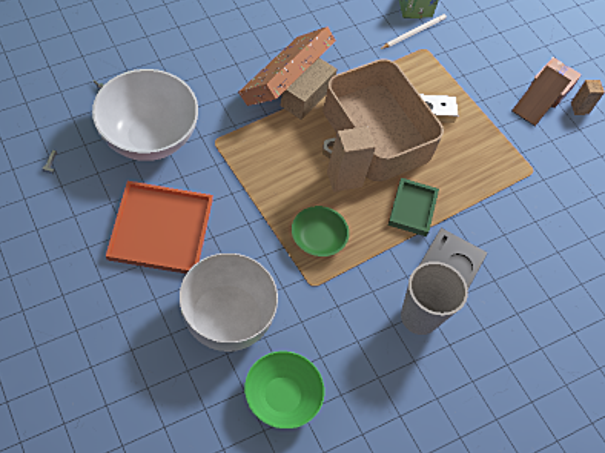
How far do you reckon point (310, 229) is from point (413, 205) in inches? 6in
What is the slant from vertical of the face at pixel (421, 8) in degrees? 0°
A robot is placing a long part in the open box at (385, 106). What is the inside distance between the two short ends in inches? 6in
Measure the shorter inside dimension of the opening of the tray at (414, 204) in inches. 2in
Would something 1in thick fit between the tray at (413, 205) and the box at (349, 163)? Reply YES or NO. YES
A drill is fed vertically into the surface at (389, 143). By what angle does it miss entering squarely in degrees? 0°
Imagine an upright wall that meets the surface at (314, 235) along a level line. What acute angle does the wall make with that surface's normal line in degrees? 0°
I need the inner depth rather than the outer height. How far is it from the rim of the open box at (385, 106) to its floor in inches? 2in
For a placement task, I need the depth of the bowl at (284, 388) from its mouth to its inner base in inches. 1in
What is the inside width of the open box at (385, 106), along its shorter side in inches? 4in
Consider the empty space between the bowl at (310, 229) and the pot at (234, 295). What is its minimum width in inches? 3in
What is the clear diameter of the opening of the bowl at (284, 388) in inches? 4in
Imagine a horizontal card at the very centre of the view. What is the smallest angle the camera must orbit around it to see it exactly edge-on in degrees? 59°
